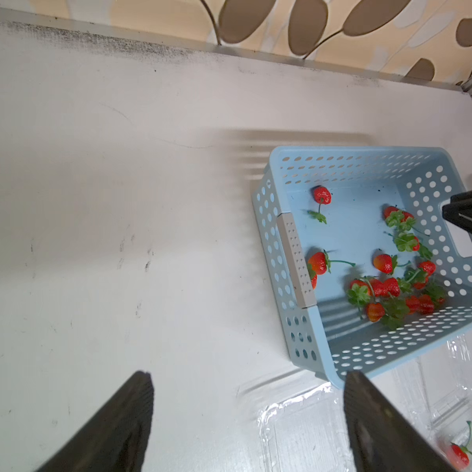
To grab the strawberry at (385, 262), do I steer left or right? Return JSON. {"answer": "right"}
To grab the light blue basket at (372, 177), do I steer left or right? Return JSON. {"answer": "right"}
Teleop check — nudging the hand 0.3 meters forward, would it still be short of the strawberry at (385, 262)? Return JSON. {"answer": false}
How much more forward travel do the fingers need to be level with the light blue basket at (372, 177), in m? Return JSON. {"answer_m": 0.321}
